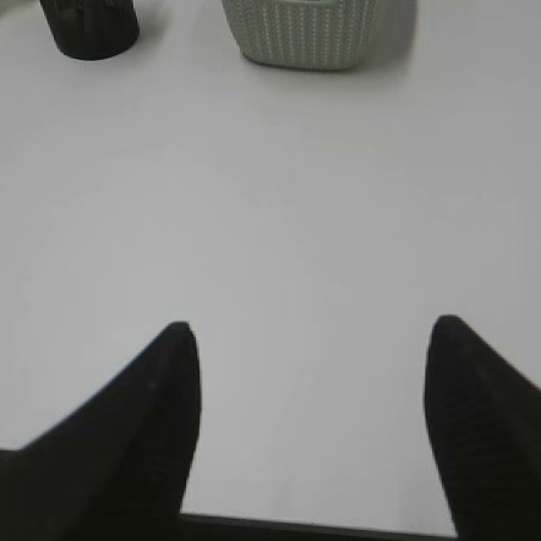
Q: What is the lateral distance, with direction, from the gripper tips to the basket near column 326, row 33, in inches? Answer in a sentence.
A: It's 0.6 in right.
Q: Teleop check — nudging the hand 10 in forward, would it still be short of the basket near column 326, row 33?
A: Yep
